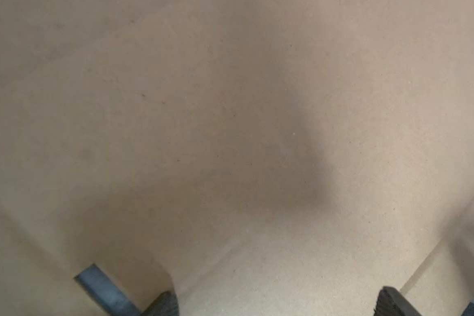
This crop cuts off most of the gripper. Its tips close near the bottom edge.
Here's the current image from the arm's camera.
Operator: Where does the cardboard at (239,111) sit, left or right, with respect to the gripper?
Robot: left
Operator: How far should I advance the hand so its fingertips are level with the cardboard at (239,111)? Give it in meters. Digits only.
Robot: 0.035
